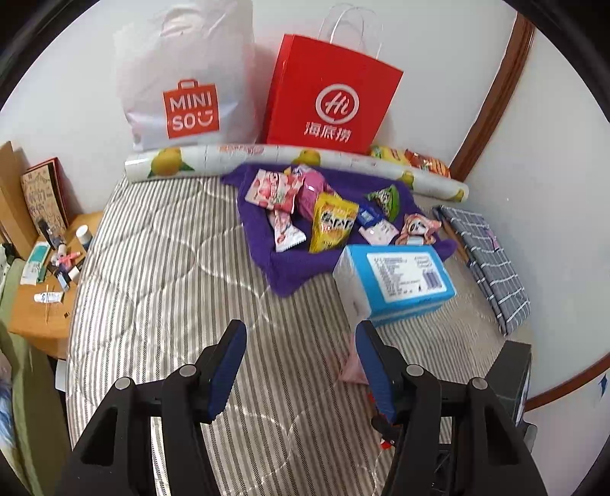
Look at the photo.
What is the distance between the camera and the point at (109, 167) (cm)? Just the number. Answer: 40.8
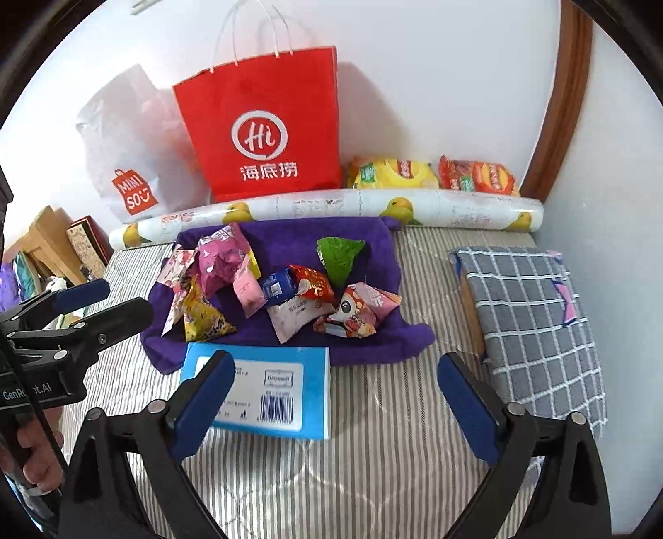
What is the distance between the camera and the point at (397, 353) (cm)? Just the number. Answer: 25.2
